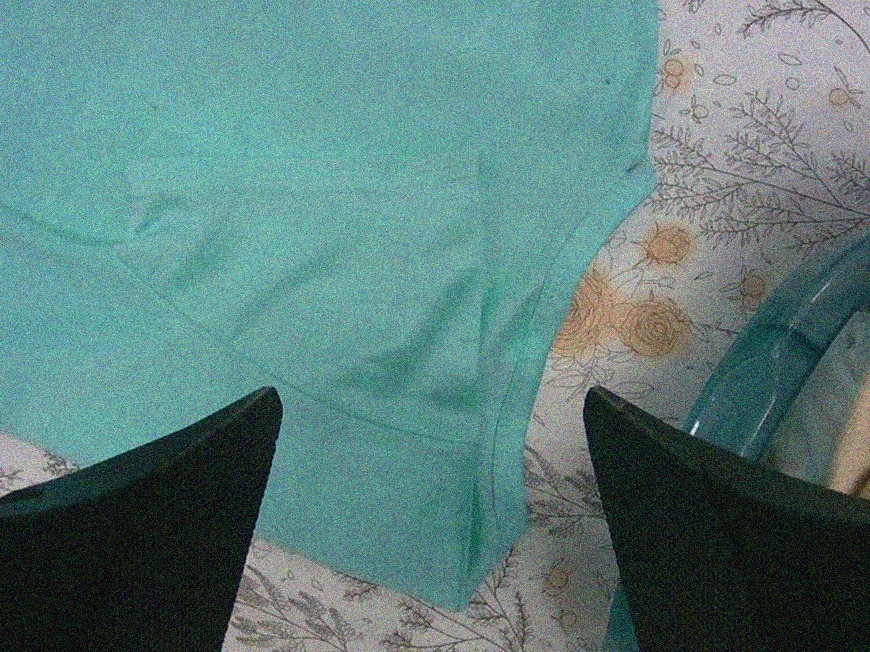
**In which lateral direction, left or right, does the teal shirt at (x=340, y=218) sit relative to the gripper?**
left

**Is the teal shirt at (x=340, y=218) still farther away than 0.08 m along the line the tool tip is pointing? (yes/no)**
Yes

